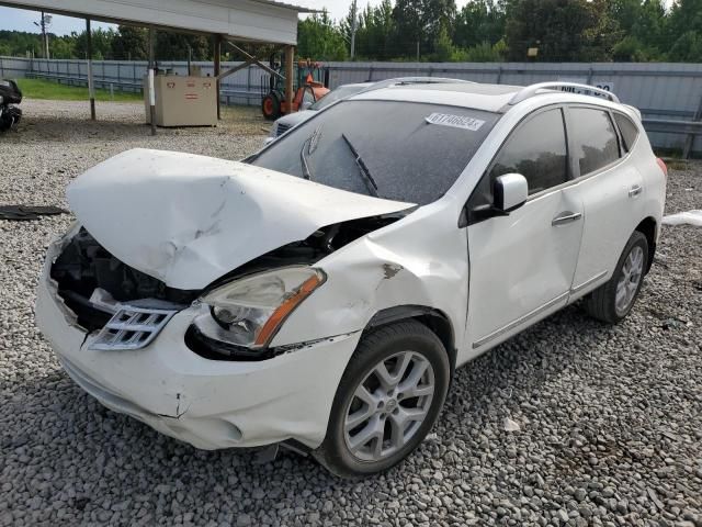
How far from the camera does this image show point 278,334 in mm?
2088

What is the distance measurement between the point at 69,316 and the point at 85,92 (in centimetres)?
3647

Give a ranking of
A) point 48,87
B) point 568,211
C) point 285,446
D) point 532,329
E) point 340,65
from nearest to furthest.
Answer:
1. point 285,446
2. point 568,211
3. point 532,329
4. point 340,65
5. point 48,87

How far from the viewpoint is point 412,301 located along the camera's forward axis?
96.8 inches

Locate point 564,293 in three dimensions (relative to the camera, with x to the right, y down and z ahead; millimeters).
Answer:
(1335, 189, 3564)

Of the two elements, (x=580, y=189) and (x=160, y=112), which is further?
(x=160, y=112)

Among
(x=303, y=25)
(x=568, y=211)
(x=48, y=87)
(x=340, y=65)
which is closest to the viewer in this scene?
(x=568, y=211)

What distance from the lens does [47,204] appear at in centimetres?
711

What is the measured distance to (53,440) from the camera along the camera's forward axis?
279 cm

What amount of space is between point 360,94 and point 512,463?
2525 mm

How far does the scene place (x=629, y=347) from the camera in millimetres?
4125

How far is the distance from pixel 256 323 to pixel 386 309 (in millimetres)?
566

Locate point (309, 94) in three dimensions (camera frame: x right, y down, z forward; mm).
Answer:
(-1375, -5628, 19047)

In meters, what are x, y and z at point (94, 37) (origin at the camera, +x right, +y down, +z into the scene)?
(-28.59, -25.16, 63.59)

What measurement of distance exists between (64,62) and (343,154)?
162ft

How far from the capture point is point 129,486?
2.51 m

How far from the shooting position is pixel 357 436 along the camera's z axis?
8.20 ft

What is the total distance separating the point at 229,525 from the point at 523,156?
2.38 m

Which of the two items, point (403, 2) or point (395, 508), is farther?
point (403, 2)

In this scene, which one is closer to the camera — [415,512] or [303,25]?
[415,512]

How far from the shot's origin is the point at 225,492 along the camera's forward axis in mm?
2500

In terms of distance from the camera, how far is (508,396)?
11.1ft

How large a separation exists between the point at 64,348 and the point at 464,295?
5.98 feet
